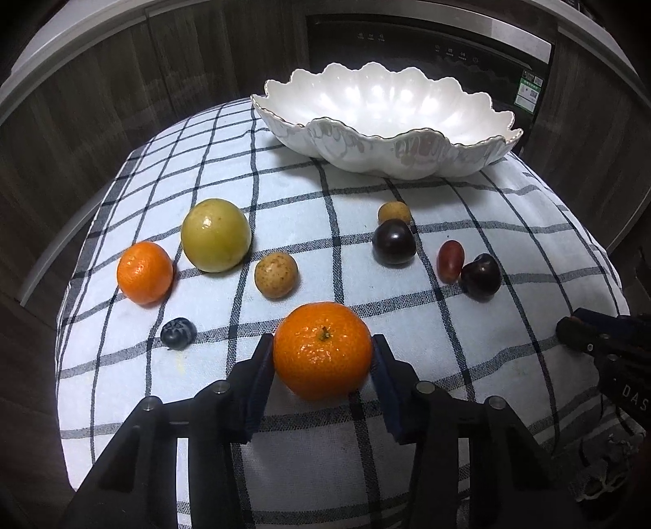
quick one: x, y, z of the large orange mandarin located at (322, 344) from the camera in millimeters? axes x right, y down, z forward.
(0, 27, 97)

